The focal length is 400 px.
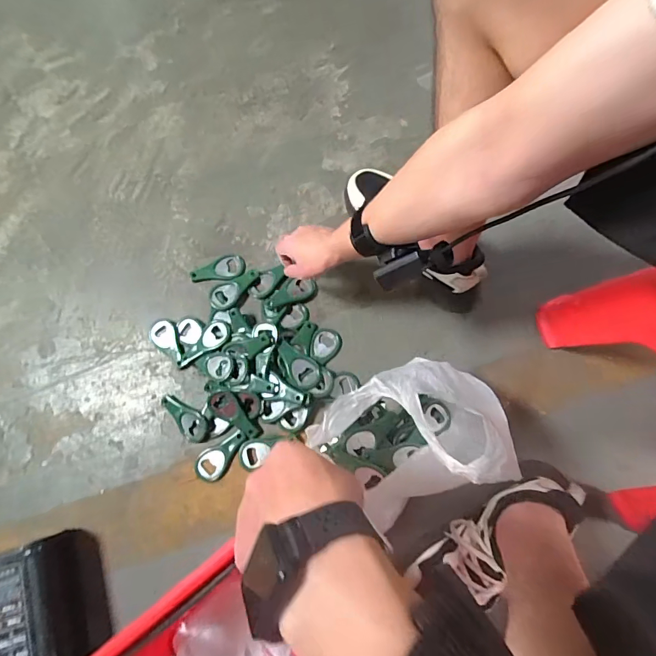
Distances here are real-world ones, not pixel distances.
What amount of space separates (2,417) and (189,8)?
34.72 inches

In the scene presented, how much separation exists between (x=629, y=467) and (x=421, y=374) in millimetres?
406

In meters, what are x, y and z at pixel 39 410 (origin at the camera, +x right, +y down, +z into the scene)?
(-0.469, 0.134, 0.650)

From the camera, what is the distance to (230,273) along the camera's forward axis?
27.41 inches

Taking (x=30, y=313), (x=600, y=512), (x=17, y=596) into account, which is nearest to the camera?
(x=17, y=596)

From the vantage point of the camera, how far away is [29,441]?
0.640m

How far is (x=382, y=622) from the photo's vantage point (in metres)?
0.158

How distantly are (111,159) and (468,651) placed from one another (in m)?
0.896

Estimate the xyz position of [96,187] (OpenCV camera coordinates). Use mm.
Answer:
(-438, -267, 757)

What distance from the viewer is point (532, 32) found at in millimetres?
256

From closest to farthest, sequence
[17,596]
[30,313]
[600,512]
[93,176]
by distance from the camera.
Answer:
[17,596] < [600,512] < [30,313] < [93,176]

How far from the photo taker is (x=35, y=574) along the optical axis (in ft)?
1.739

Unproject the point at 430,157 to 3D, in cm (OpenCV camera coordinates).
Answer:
(8.8, -14.6, 34.3)

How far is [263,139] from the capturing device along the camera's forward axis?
767 millimetres

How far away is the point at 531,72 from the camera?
262 mm

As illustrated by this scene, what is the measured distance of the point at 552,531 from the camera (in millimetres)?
453

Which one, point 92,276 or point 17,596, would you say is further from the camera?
point 92,276

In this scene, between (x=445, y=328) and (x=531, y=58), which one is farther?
(x=445, y=328)

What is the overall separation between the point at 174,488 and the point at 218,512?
0.079 metres

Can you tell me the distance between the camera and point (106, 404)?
65.2 centimetres

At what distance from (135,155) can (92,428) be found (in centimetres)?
51.1

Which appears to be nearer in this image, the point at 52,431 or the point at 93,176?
the point at 52,431

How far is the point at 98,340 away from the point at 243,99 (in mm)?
535
